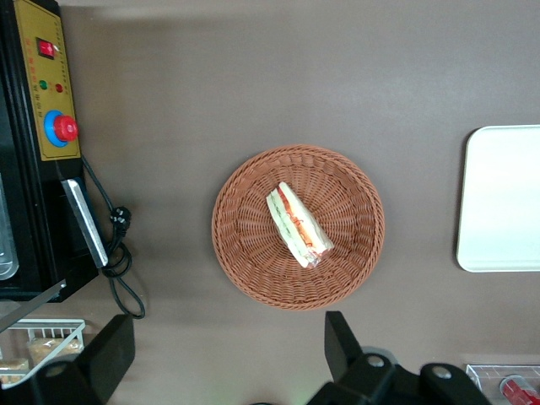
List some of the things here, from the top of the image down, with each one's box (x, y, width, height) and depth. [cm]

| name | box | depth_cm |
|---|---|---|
| white rectangular tray | [456, 126, 84, 147] | 59.5 |
| brown wicker basket | [213, 145, 171, 165] | 61.2 |
| clear plastic container | [0, 174, 19, 106] | 52.3 |
| wrapped sandwich | [267, 182, 67, 85] | 50.9 |
| white wire basket | [0, 319, 85, 69] | 67.7 |
| packaged bread | [29, 338, 55, 27] | 66.4 |

